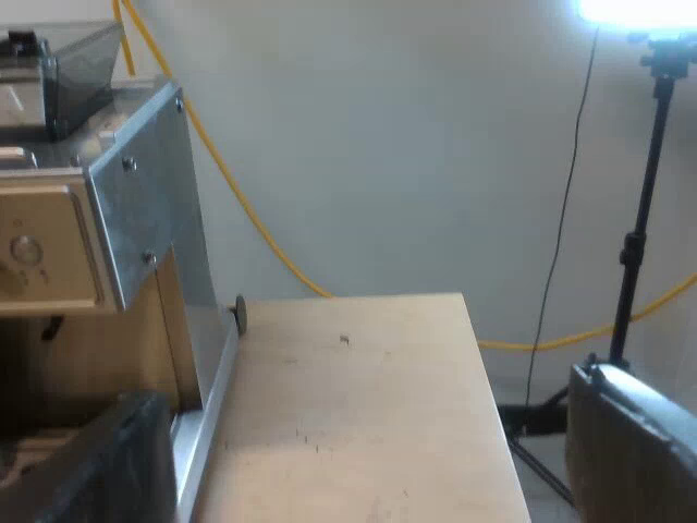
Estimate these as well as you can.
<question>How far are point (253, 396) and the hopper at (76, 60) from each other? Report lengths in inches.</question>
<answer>15.0in</answer>
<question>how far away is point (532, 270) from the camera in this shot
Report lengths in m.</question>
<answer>1.362m</answer>
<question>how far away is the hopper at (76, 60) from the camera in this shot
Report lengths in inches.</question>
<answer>18.9in</answer>
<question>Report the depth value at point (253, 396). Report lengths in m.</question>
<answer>0.717m</answer>
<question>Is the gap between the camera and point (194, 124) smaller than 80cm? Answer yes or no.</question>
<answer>No</answer>
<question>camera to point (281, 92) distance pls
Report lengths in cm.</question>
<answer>117.8cm</answer>
